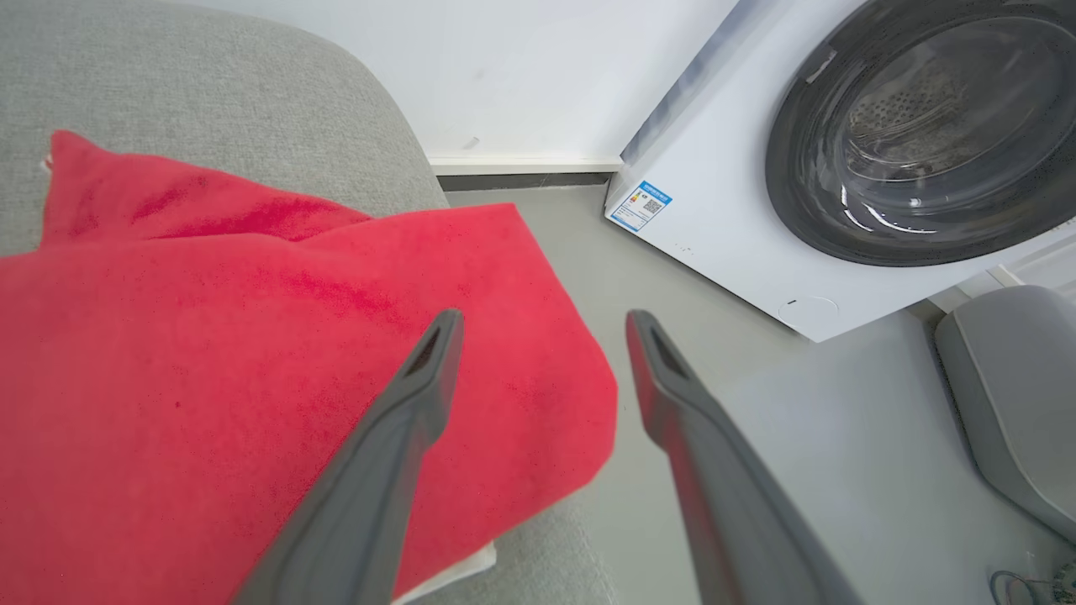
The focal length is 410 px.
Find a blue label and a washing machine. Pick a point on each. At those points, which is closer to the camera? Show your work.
Blue label: at (638, 207), depth: about 81.1 cm
Washing machine: at (908, 126), depth: about 55.5 cm
Comparison: 55.5 < 81.1
Closer: washing machine
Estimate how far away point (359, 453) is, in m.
0.066
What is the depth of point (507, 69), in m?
0.563
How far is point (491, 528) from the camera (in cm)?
13.7
